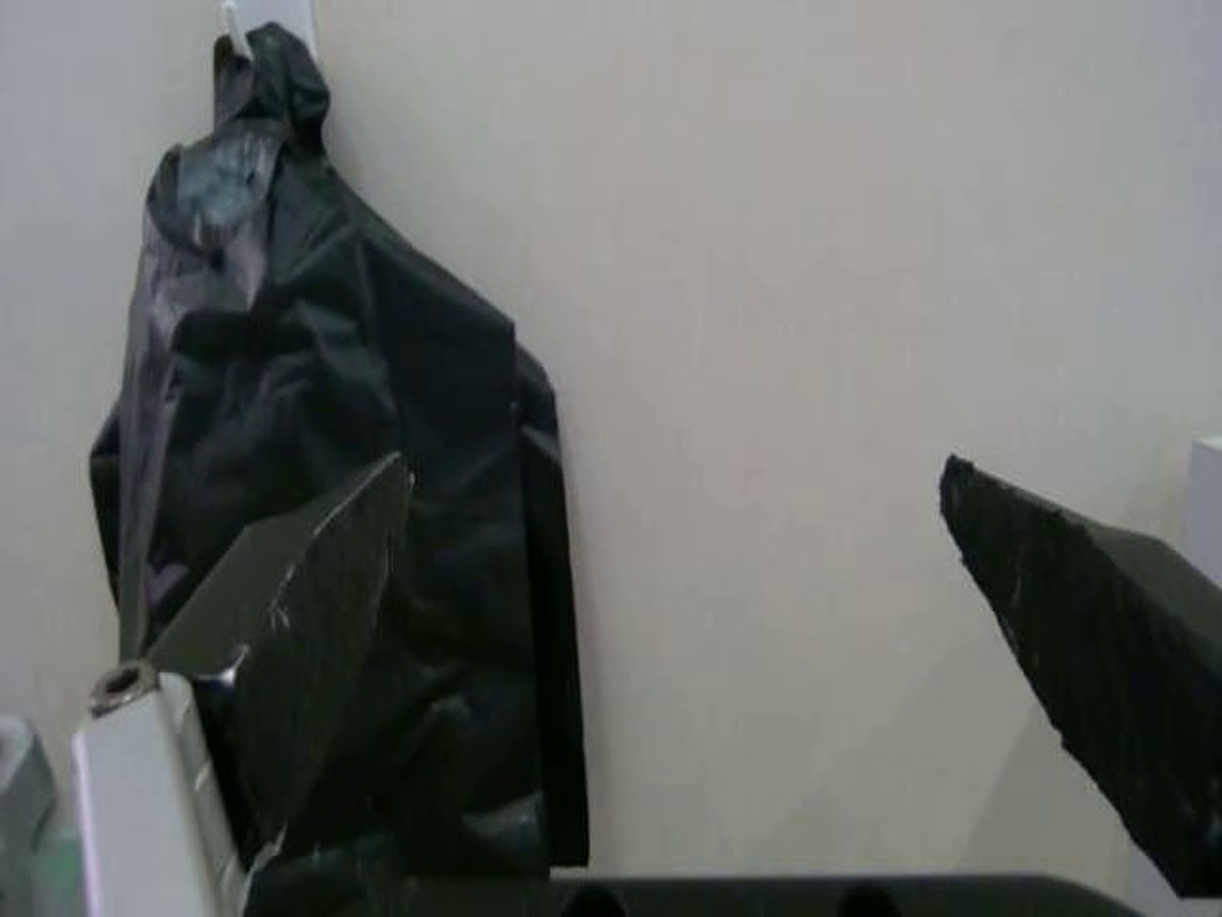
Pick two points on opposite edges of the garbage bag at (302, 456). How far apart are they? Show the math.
Actual size ≈ 30.1 cm
Edge pixels: (90, 473), (556, 437)
Size in the image = √((556 − 90)² + (473 − 437)²) = 467 px
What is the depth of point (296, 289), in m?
0.32
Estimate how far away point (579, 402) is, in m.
0.39
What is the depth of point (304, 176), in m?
0.33
